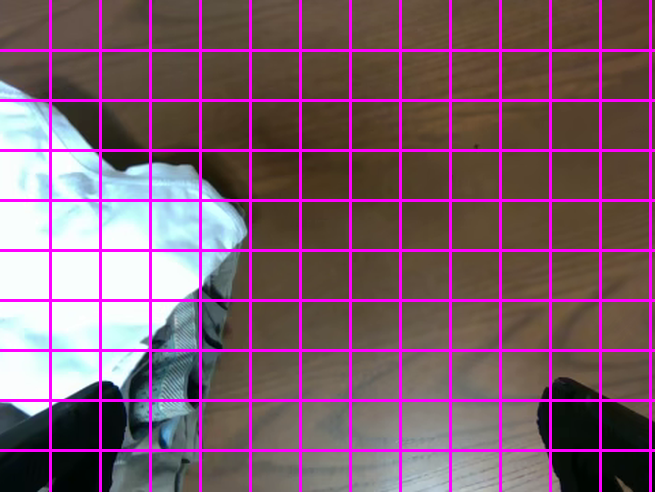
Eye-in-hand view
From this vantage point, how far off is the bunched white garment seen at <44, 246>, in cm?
31.5 centimeters
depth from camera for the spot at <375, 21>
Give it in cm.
46.1 centimeters
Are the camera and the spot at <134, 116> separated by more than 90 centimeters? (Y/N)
N
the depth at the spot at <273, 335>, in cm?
40.5 centimeters
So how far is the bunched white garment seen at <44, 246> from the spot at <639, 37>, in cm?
56.9 centimeters
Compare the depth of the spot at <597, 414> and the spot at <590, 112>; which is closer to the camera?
the spot at <597, 414>
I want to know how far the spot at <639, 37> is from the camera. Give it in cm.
43.7 centimeters
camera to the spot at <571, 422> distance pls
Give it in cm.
8.4 centimeters
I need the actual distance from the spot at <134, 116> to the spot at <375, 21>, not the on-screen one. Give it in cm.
27.0 centimeters
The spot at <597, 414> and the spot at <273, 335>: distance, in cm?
34.7 centimeters
